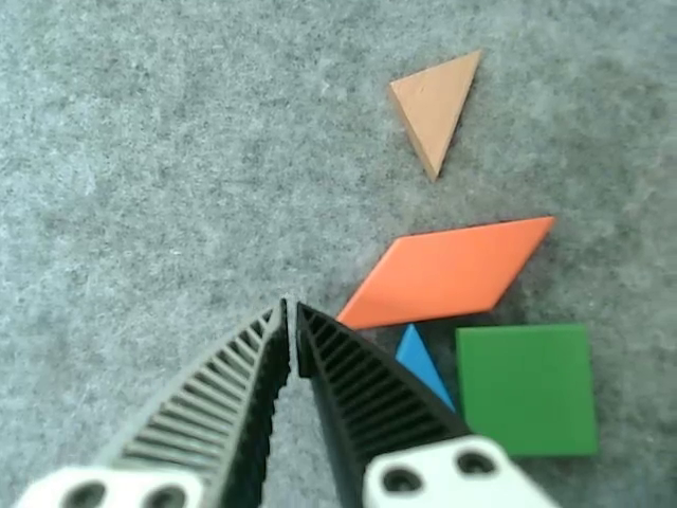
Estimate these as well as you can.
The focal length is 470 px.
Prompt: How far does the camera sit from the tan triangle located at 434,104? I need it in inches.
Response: 6.2 in

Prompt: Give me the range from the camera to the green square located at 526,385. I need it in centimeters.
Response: 13.4 cm

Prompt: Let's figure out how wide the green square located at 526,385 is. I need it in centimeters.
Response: 3.7 cm

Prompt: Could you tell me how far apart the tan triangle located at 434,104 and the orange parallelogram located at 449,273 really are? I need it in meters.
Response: 0.059 m

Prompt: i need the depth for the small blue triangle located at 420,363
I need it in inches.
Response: 5.3 in

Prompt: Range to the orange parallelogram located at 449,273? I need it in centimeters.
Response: 13.7 cm

